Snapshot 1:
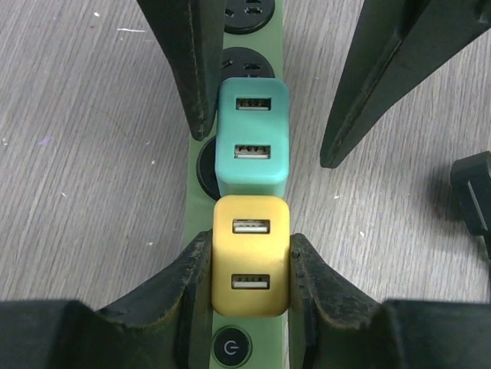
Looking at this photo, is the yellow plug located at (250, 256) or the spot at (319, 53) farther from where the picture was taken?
The spot at (319, 53).
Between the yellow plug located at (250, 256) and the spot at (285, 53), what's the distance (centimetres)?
~14.7 cm.
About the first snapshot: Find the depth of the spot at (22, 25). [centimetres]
~23.6 cm.
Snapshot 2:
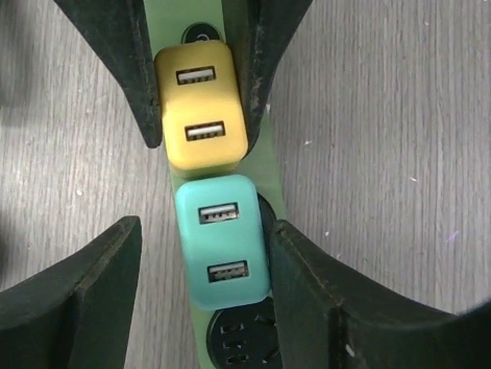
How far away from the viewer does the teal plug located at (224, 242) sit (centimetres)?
~13.9 cm.
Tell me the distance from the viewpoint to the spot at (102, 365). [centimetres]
~9.8 cm.
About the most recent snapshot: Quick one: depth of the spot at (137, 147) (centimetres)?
~21.1 cm.
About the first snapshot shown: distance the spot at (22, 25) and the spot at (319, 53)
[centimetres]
~18.0 cm.
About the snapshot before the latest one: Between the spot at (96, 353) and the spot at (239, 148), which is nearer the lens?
The spot at (96, 353).
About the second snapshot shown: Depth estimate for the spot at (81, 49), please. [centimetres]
~21.0 cm.
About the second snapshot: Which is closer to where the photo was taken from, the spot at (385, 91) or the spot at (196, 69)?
The spot at (196, 69).
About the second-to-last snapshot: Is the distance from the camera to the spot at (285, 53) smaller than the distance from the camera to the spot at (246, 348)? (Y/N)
N.
